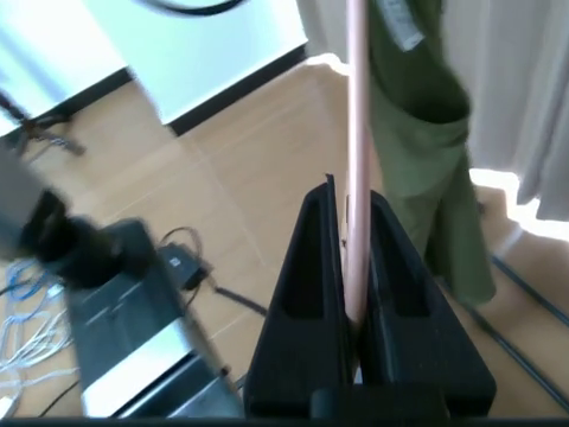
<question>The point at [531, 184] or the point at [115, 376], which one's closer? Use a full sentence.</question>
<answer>Comparing the point at [115, 376] and the point at [531, 184], the smaller distance from the camera belongs to the point at [115, 376].</answer>
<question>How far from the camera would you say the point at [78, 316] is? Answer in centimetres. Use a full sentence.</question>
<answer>The depth of the point at [78, 316] is 51.3 cm.</answer>
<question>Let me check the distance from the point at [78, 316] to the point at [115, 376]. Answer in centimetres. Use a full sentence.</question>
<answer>Measured in 3D, the distance from the point at [78, 316] to the point at [115, 376] is 11.2 cm.</answer>
